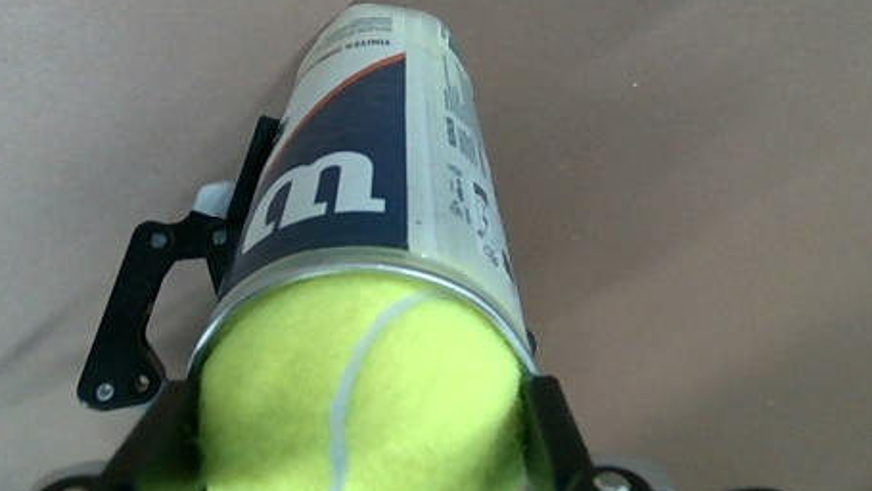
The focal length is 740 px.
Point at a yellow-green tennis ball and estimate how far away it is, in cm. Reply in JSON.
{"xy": [361, 438], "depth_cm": 12.4}
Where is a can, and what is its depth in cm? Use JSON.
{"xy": [374, 181], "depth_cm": 16.1}
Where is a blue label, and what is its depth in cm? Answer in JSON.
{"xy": [332, 190], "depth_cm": 15.9}
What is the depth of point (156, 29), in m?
0.32
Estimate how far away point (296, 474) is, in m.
0.12
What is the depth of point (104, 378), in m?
0.22
